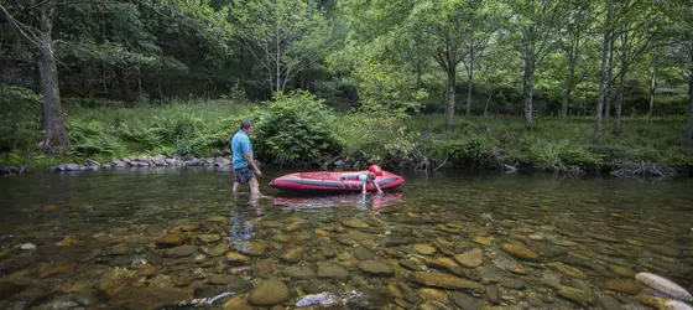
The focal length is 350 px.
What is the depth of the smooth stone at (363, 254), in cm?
408.2
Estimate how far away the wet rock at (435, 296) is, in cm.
309.2
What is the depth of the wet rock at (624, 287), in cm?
338.9
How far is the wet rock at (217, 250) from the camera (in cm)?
406.2
